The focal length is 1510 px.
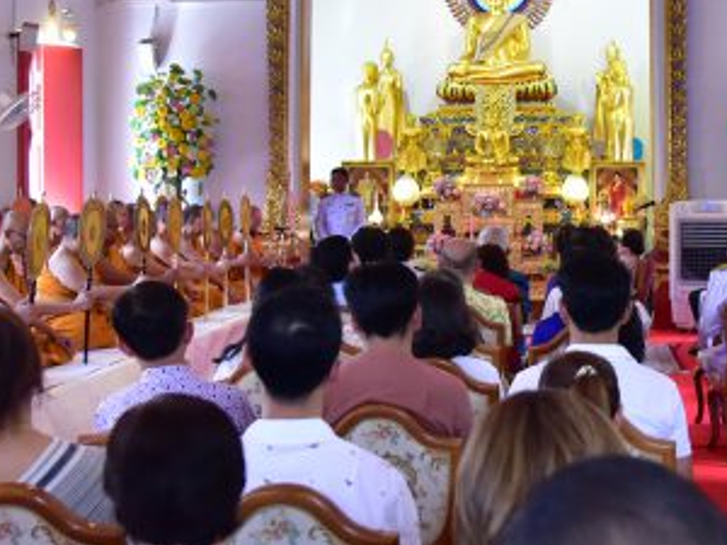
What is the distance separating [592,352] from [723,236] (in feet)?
26.3

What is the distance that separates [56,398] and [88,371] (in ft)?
2.17

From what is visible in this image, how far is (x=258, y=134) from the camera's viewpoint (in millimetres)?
13943

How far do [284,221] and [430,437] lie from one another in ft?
33.2

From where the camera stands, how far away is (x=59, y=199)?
45.2 ft

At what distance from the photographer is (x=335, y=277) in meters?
6.37

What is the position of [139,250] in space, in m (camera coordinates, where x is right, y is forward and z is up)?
(-1.35, 9.37, 0.14)

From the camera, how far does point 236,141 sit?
13993 millimetres

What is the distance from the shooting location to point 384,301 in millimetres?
4082

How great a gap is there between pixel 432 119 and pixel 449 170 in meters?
0.63

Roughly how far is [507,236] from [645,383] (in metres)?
7.76

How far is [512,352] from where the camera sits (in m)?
6.28

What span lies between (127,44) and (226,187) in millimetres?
1628

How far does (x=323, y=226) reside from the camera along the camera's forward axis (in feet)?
40.0

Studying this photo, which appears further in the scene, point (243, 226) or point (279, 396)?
point (243, 226)

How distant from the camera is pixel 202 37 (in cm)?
1405

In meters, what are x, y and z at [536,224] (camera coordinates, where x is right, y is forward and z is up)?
(1.41, 12.19, 0.39)

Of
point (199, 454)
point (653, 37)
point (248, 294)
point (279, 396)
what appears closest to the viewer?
point (199, 454)

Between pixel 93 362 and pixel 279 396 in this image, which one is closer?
pixel 279 396

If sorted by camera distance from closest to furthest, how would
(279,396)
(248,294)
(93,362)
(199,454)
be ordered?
(199,454) → (279,396) → (93,362) → (248,294)

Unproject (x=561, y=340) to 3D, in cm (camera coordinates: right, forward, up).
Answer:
(64, 488, -22)

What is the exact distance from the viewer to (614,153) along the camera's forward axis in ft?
46.4
